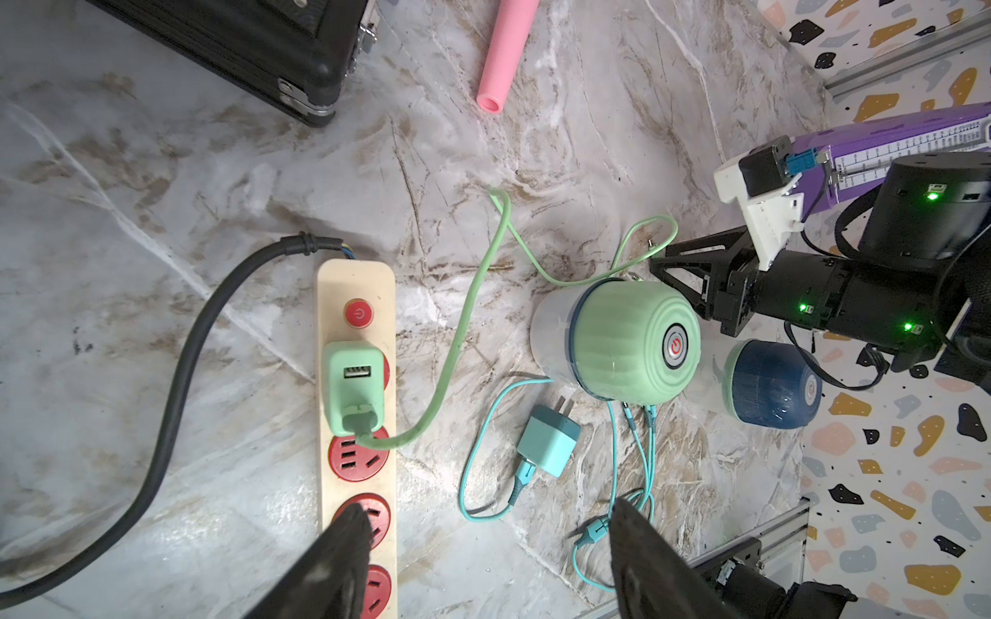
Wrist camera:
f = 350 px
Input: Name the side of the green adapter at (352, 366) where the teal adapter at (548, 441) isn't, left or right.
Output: left
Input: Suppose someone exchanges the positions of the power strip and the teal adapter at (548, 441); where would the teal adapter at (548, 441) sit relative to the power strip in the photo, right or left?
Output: left
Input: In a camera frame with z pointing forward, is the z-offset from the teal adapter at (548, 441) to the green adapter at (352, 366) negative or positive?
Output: negative
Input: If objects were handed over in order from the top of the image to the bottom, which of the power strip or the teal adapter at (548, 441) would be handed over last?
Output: the teal adapter
